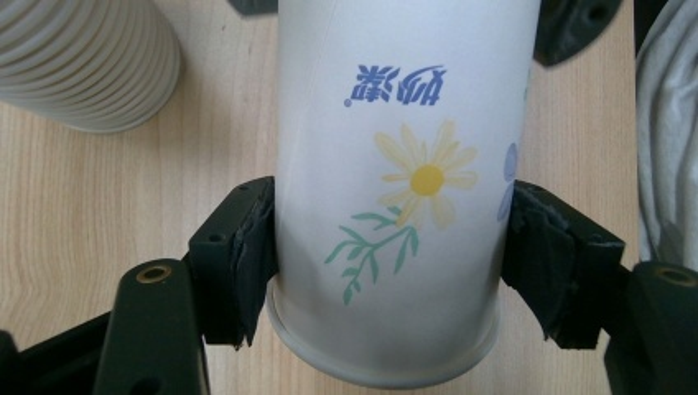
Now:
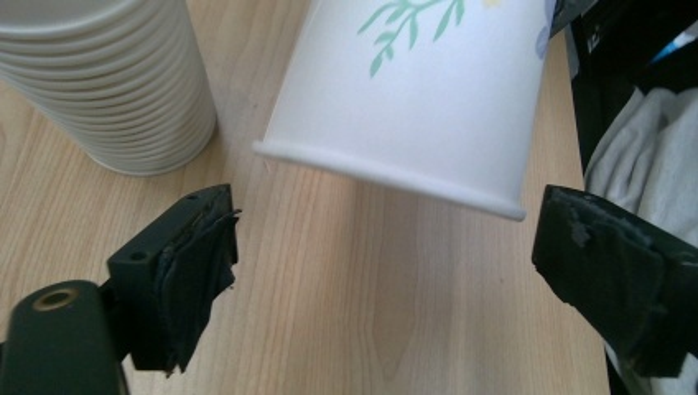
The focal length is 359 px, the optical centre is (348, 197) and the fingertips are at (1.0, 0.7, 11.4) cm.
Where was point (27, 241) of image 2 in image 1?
[17, 216]
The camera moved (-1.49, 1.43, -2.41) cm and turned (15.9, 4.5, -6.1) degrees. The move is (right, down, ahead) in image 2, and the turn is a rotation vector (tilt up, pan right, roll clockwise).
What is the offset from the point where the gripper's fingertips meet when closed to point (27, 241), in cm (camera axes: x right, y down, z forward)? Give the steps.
Same point in image 1: (17, 216)
Lens distortion: small
Corrected for the turn = (17, 216) rotated by (-15.9, -4.5, 6.1) degrees = (-61, 283)
Parallax in x = -61 - 27 = -88 px
Pixels from centre = -61 - 348 = -409 px
Depth = (focal length × move right - pixels from centre × move ahead) / parallax = (359 × (-1.49) - (-409) × (-2.41)) / (-88) = (-534.91 - 985.69) / (-88) = -1520.6 / (-88) = 17.3 cm
Right of the camera ≈ -15.7 cm
Down from the camera ≈ 2.1 cm
From the fingertips = (right, down, depth) - fingertips = (-15.7, 2.1, 17.3) - (1.0, 0.7, 11.4) = (-16.7, 1.4, 5.9) cm
If I closed now, would that point be between the fingertips? no
